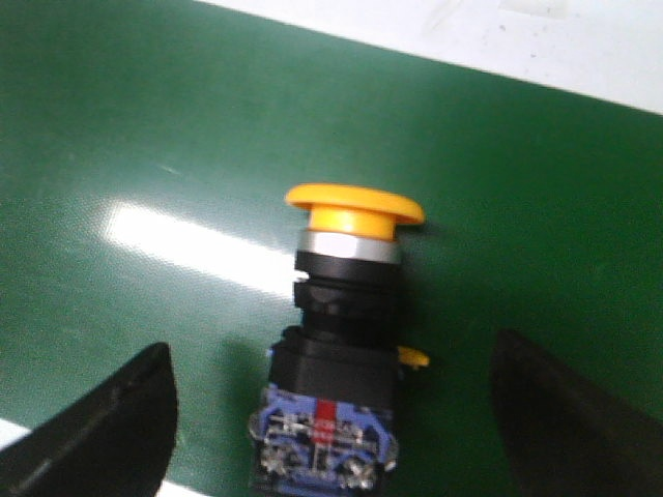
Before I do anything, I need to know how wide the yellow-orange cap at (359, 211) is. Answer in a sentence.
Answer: A grasp on the yellow-orange cap at (359, 211) requires a jaw opening of about 12 millimetres.
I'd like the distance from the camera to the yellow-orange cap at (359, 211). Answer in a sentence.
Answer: The range from the camera to the yellow-orange cap at (359, 211) is 126 millimetres.
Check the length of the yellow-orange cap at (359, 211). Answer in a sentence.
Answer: The length of the yellow-orange cap at (359, 211) is about 38 millimetres.
